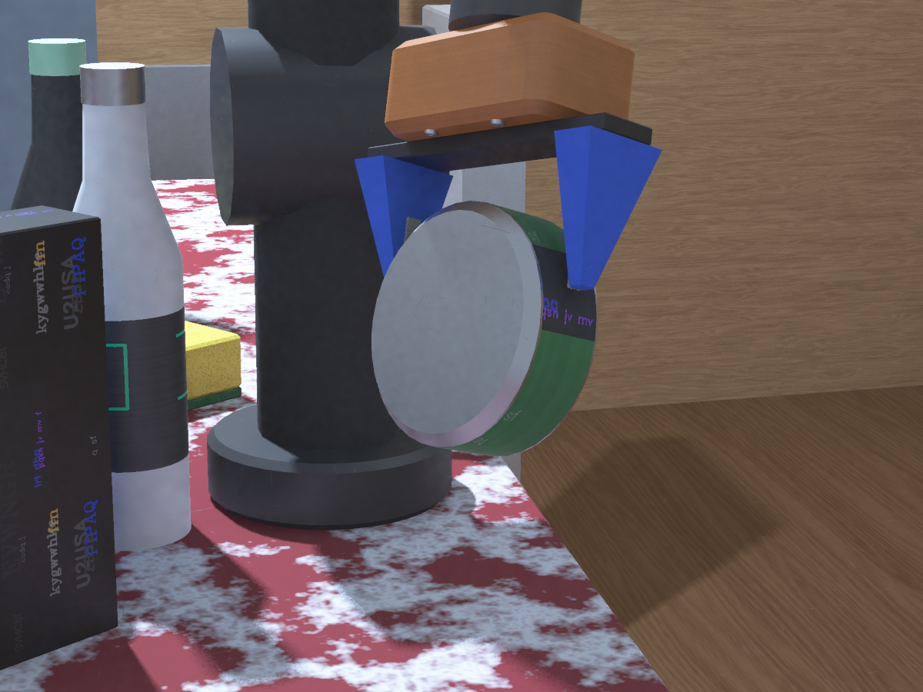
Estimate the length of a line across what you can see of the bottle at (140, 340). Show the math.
True size: about 23.4 cm
Endpoints: (106, 62), (166, 544)
Apparent size = sqrt((166 - 106)^2 + (544 - 62)^2) = 486 px
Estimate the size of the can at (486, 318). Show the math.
True size: about 8.3 cm
Endpoints: (460, 451), (509, 208)
Apparent size = sqrt((509 - 460)^2 + (451 - 208)^2) = 248 px
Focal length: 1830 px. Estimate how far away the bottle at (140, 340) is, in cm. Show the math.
Distance = focal length * true size / apparent size = 1830 * 23.4 / 486 = 88.1 cm
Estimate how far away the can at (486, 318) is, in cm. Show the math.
Distance = focal length * true size / apparent size = 1830 * 8.3 / 248 = 61.2 cm
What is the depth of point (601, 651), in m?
0.779
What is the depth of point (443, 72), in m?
0.632
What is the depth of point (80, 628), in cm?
78.4
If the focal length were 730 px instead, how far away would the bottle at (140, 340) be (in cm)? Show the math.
Distance = focal length * true size / apparent size = 730 * 23.4 / 486 = 35.1 cm
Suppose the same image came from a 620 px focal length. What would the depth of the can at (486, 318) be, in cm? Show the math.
Distance = focal length * true size / apparent size = 620 * 8.3 / 248 = 20.8 cm
